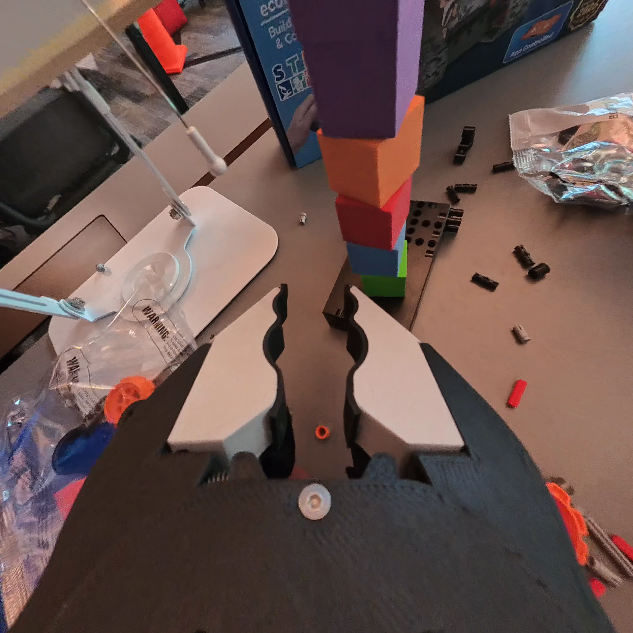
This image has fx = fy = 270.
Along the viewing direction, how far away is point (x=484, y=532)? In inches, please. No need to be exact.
2in
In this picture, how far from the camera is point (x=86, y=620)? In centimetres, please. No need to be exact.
4cm
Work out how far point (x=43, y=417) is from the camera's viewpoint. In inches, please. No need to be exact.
8in
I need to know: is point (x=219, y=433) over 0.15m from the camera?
No
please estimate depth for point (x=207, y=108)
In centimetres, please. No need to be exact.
39cm
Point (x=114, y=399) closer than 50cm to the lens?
Yes
